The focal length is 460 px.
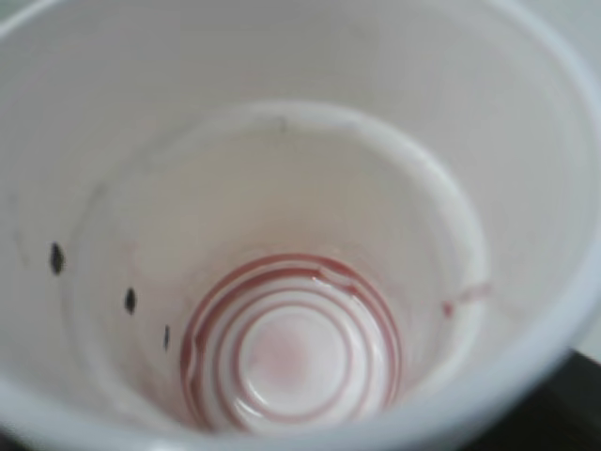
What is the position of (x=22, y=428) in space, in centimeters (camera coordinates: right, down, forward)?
(-3.5, 2.8, 5.8)

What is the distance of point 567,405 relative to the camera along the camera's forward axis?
64 millimetres

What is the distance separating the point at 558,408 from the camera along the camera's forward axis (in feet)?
0.210

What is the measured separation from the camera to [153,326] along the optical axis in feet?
0.350

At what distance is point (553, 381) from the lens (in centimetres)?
7.1

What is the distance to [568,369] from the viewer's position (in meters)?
0.075

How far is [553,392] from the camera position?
6.8 cm

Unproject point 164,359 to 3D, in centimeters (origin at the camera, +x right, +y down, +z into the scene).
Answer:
(-3.3, 3.6, 11.0)

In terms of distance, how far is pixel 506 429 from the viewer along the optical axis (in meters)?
0.078

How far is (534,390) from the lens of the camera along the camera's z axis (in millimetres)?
70

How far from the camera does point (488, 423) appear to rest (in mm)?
86
